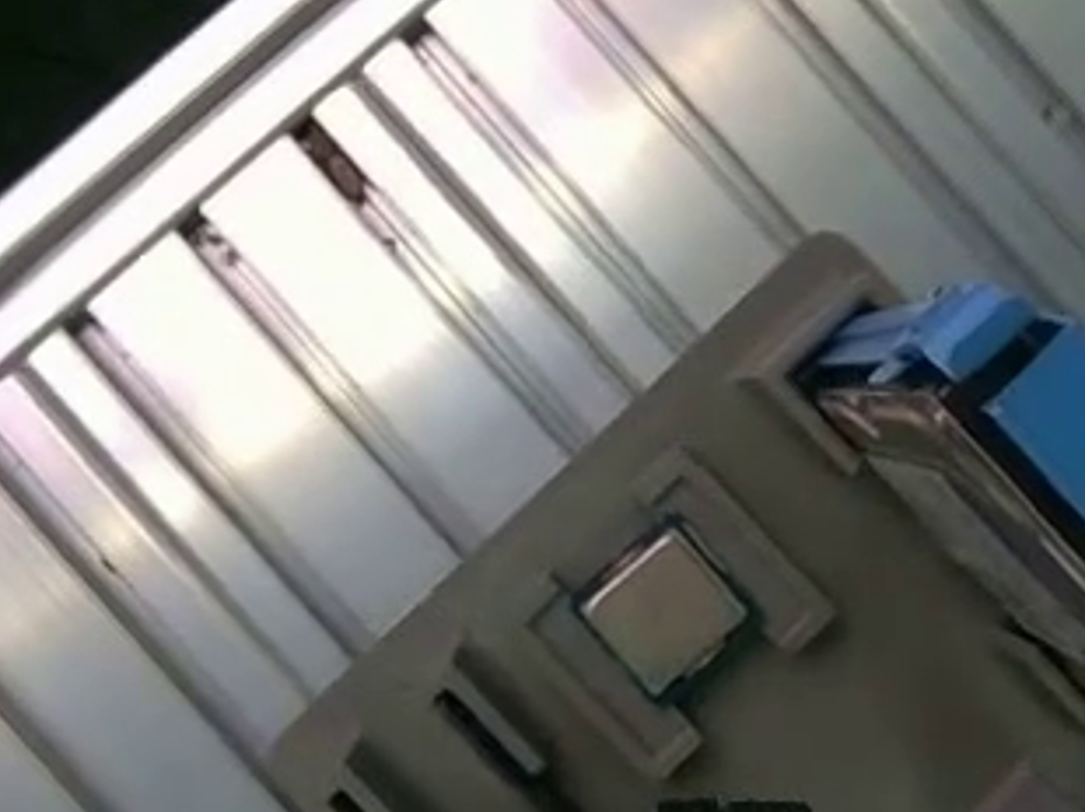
6 cm wide hole, the small square silver processor chip at (663,610) pass or not
(Y/N) Y
If I'm looking through this camera, how far away is the small square silver processor chip at (663,610)? Measure in centimetres. Leave out the unit. 35.3
